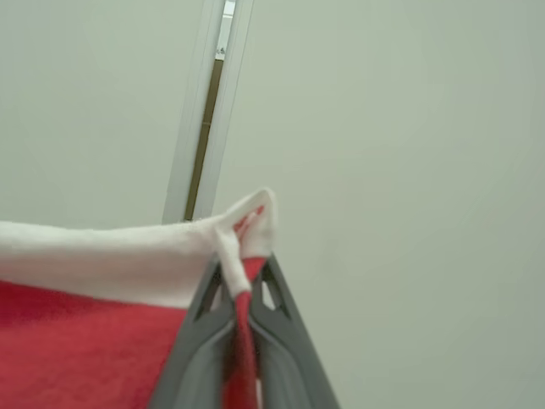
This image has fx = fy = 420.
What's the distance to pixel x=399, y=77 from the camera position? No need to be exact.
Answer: about 28 inches
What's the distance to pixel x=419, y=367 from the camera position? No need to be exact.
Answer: about 27 inches
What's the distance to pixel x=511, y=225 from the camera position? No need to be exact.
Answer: about 28 inches
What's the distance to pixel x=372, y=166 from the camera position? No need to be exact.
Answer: about 28 inches
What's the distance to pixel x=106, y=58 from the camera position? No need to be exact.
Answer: about 28 inches
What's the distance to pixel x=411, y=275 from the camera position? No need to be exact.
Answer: about 28 inches
